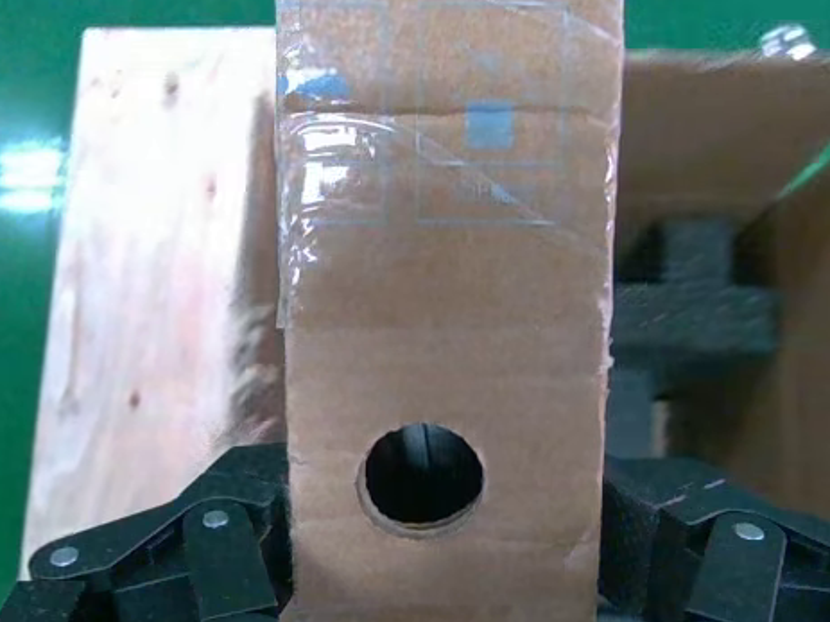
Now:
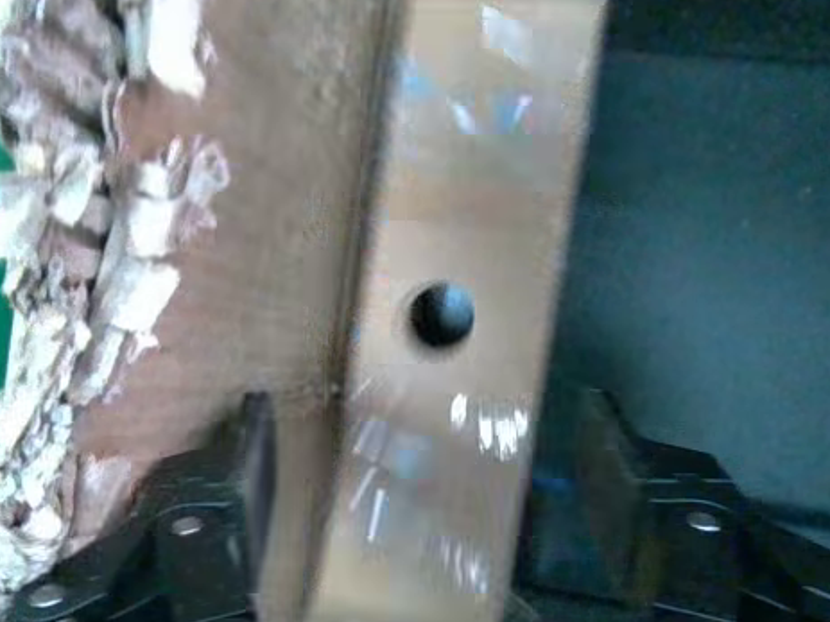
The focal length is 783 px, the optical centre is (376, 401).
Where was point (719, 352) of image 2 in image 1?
hidden
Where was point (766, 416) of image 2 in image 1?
hidden
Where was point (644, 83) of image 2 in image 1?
hidden
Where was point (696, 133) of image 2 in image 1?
hidden
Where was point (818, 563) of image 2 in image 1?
on the gripper
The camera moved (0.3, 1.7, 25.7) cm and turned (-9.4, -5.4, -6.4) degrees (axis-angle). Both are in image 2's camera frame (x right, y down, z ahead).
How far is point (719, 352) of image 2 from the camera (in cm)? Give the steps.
Same point in image 1: hidden, so can't triangulate
Estimated depth ≈ 31.5 cm
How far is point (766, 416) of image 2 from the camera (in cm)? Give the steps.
Same point in image 1: hidden, so can't triangulate
Estimated depth ≈ 31.4 cm
